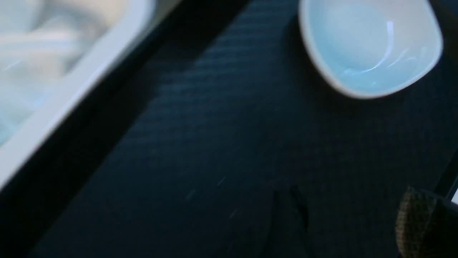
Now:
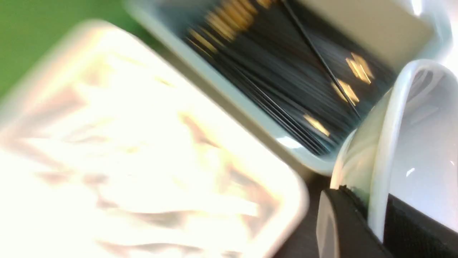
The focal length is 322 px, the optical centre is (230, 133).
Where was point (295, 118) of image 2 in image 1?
out of view
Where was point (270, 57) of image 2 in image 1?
out of view
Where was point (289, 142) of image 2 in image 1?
out of view
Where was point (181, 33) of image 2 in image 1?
out of view
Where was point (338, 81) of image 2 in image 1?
out of view
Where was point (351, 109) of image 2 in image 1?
out of view
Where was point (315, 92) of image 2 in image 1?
out of view
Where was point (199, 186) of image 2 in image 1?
out of view
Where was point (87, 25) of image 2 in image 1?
out of view
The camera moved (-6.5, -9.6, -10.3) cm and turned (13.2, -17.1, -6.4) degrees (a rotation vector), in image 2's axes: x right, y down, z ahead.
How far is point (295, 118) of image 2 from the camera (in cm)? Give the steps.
Same point in image 1: out of view, so can't triangulate
Depth by eye ≈ 44.1 cm
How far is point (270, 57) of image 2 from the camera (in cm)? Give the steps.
Same point in image 1: out of view, so can't triangulate
Depth by eye ≈ 48.1 cm
